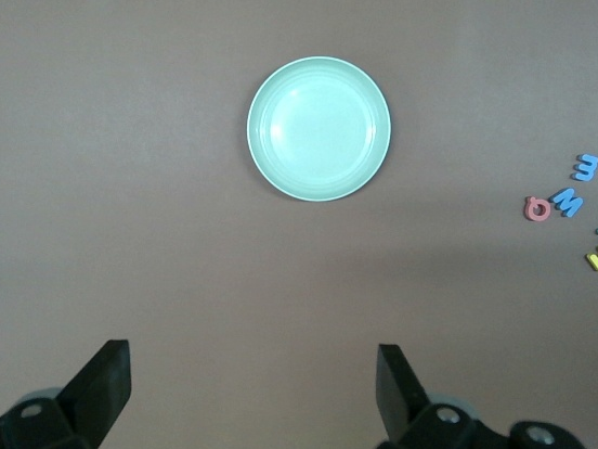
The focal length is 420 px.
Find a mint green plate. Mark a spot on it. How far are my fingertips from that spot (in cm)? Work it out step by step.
Where the fingertips would meet: at (254, 365), depth ≈ 16.4 cm
Mint green plate: at (319, 117), depth ≈ 60.3 cm
Forward = object depth − fingertip depth = 60.3 − 16.4 = 43.9 cm
Right of the fingertips ≈ 6.5 cm
Down from the fingertips ≈ -18.9 cm
Total distance = √(forward² + right² + down²) = √(43.9² + 6.5² + (-18.9)²) = 48.2 cm
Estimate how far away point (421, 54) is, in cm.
59.5
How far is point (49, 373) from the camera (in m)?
0.659
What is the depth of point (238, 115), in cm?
61.0
